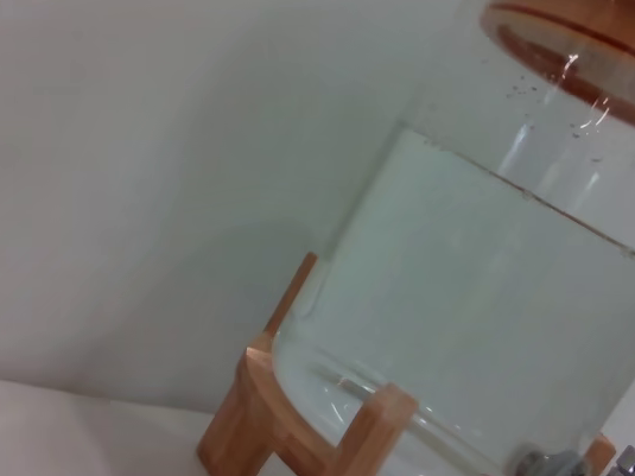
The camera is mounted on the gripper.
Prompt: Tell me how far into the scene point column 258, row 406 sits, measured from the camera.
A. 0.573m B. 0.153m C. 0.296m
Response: C

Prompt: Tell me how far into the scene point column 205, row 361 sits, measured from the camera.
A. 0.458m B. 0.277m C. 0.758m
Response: A

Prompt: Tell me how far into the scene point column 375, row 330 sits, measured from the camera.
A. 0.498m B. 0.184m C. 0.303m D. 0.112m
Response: C

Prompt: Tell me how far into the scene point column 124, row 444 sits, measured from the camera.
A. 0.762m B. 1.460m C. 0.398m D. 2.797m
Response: C

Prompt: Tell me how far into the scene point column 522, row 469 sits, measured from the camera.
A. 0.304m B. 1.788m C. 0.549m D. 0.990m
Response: A

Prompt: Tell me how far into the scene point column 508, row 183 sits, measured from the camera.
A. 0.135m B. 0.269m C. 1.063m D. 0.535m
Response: B

